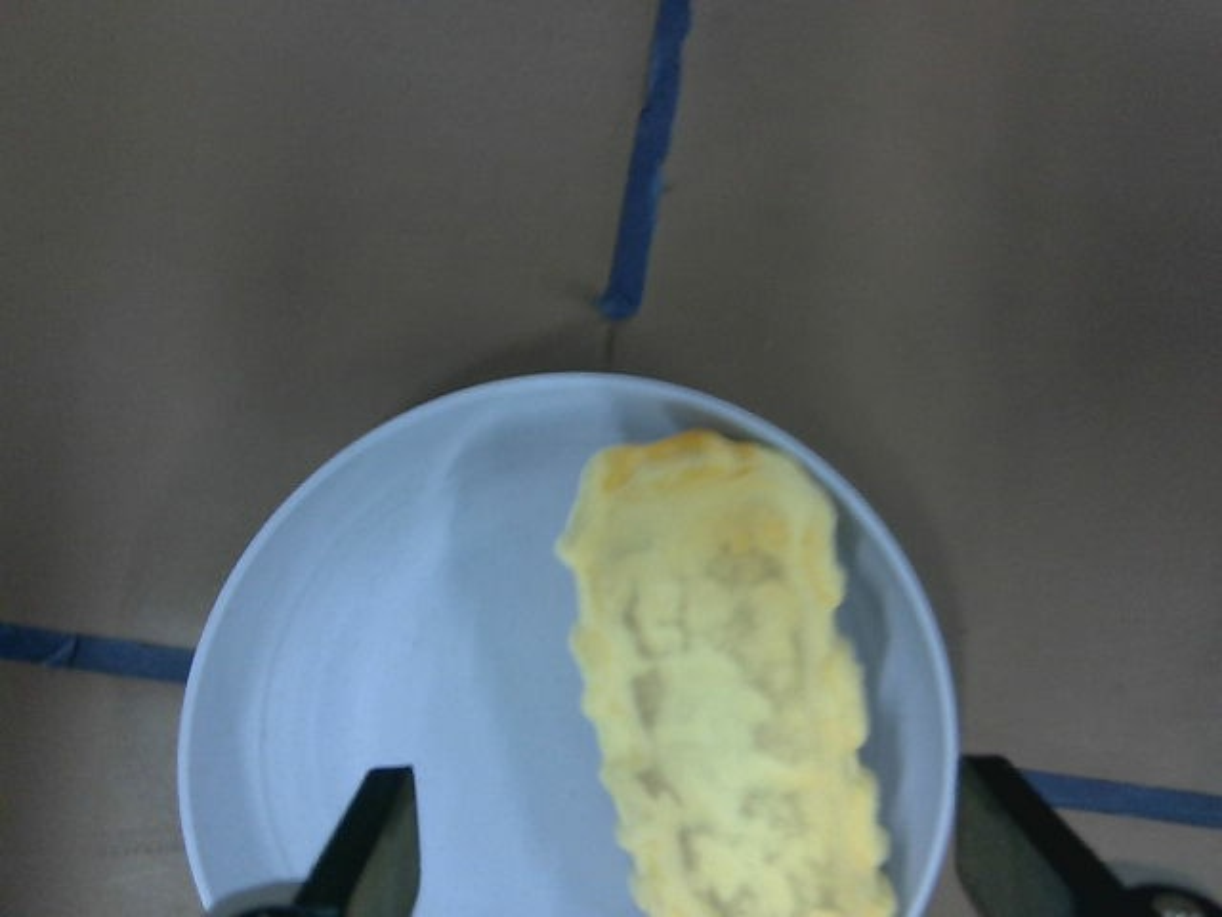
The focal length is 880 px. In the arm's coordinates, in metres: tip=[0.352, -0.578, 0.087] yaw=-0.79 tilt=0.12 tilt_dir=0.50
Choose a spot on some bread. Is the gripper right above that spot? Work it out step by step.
Bread: at (722, 702)
Going straight down, the gripper lands at: (661, 715)
Offset right in the image ≈ 0.014 m
Offset up in the image ≈ 0.003 m
Image right, in the arm's axes = (cos(yaw), sin(yaw)) = (cos(-0.79), sin(-0.79)) = (0.704, -0.710)
Image up, in the arm's axes = (-sin(yaw), cos(yaw)) = (0.710, 0.704)
Move = offset right · image right + offset up · image up = 0.014 · (0.704, -0.710) + 0.003 · (0.710, 0.704) = (0.012, -0.008) m
Goal = tip + move = (0.352, -0.578) + (0.012, -0.008) = (0.364, -0.586) m
Distance to move = √(0.012² + (-0.008)²) = 0.014 m
Lined up (within 0.02 m)? 0.014 < 0.02, so yes
